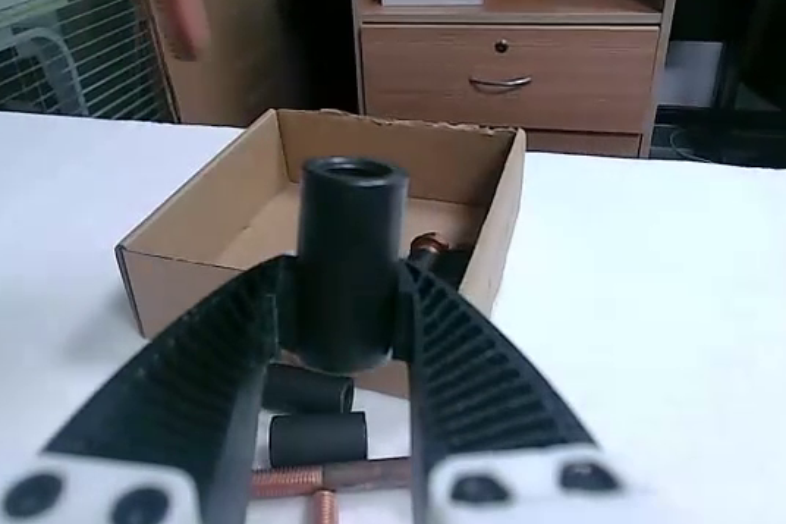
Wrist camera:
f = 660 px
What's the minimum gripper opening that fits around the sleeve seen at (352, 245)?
It measures about 19mm.
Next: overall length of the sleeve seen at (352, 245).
I'd put the sleeve seen at (352, 245) at 40mm.
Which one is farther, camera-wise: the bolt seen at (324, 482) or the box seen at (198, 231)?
The box is further.
